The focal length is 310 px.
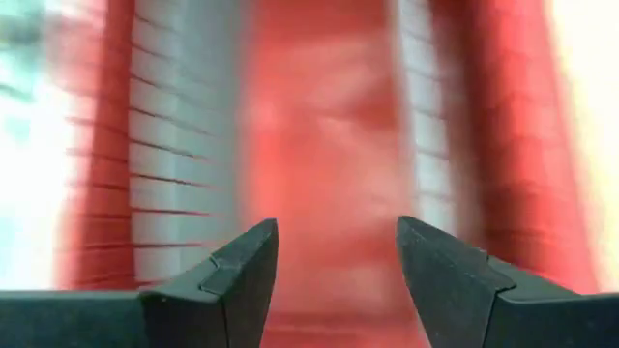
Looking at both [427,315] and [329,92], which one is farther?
[329,92]

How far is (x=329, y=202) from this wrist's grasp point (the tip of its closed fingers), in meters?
0.318

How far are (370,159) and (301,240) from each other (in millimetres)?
145

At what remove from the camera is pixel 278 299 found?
41.9 centimetres

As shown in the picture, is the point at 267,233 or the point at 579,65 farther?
the point at 579,65

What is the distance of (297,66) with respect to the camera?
47.6 centimetres

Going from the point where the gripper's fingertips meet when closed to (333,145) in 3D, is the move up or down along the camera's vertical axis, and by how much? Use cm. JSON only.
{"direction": "up", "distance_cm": 6.3}

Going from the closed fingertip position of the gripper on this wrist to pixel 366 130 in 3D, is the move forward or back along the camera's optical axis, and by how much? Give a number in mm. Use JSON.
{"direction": "forward", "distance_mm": 324}

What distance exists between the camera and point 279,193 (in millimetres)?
445

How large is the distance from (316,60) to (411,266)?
0.430m

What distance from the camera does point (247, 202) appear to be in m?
0.446

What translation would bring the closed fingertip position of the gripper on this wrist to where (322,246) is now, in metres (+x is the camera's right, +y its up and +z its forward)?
(0.005, -0.075, 0.308)

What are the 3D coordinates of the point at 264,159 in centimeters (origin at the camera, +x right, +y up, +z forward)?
(-6.9, 2.4, 45.9)

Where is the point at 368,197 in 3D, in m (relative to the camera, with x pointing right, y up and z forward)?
(0.076, -0.028, 0.415)

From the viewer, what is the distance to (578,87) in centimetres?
39.1

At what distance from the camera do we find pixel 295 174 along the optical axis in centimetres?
44.6

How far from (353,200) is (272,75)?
22.9 centimetres

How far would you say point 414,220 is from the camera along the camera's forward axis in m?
0.098

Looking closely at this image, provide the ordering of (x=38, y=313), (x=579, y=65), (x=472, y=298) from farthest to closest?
(x=579, y=65) → (x=472, y=298) → (x=38, y=313)

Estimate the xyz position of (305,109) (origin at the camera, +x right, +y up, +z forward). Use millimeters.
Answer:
(-9, 98, 461)

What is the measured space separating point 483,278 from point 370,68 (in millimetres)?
427

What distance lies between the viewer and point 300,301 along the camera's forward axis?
41.2cm

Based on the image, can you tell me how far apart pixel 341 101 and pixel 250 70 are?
154mm

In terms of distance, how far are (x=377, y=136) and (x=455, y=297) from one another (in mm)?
371

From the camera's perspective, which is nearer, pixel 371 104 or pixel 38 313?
pixel 38 313

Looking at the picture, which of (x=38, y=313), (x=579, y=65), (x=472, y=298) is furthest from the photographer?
(x=579, y=65)

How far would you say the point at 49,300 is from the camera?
1.37 inches
